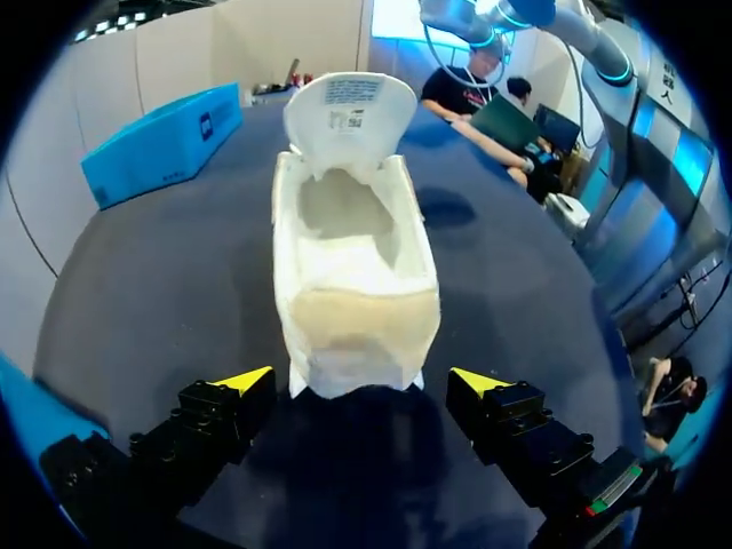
* **the spot at (273,165) observed depth:** 35 cm
* **measured depth of the spot at (421,482):** 12 cm
* **the spot at (348,462) camera distance:** 13 cm
* **the spot at (280,168)-the spot at (480,341) closer to camera:** the spot at (280,168)
* **larger camera distance the spot at (204,103) or the spot at (297,482):** the spot at (204,103)
